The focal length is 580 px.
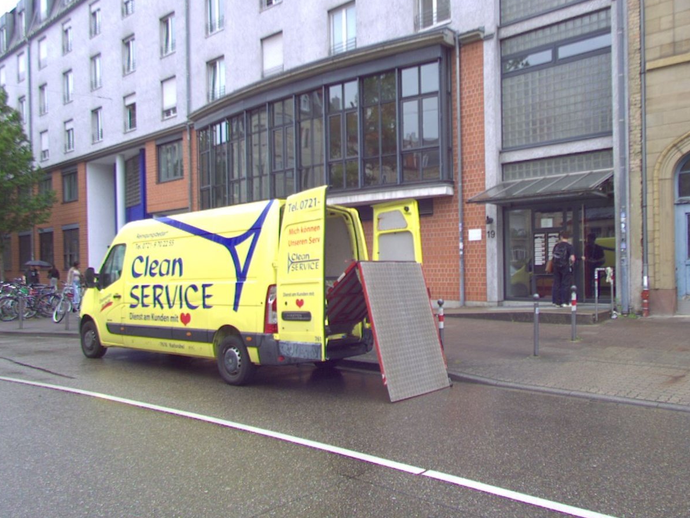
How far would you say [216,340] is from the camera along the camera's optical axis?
8.29 metres

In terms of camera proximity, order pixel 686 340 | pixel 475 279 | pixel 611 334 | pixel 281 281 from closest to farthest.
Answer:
pixel 281 281 < pixel 686 340 < pixel 611 334 < pixel 475 279

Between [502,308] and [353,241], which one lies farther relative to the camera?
[502,308]

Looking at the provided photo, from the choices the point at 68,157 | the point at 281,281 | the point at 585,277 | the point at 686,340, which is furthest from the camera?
the point at 68,157

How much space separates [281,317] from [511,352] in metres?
4.00

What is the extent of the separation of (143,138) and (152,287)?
20.3 metres

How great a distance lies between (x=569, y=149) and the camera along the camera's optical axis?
45.7ft

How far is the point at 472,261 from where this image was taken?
15575 mm

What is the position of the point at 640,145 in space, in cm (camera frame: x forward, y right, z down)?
(1255, 662, -248)

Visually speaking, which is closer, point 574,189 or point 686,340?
point 686,340

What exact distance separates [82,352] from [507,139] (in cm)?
1126

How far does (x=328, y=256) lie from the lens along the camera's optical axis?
6.88 m

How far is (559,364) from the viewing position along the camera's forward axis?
8.09 metres

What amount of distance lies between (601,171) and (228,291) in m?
9.70

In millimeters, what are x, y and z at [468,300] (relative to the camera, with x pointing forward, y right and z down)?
(15659, 3405, 1084)

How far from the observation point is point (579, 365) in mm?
8026

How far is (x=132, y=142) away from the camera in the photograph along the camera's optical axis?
95.2 ft

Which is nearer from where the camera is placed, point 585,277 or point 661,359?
point 661,359

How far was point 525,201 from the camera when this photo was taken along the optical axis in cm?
1289

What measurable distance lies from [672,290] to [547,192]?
3350mm

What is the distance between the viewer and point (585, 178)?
13.6m

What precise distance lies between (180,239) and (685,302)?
412 inches

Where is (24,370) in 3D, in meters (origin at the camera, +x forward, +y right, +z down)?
(9.68, -5.13, 1.74)
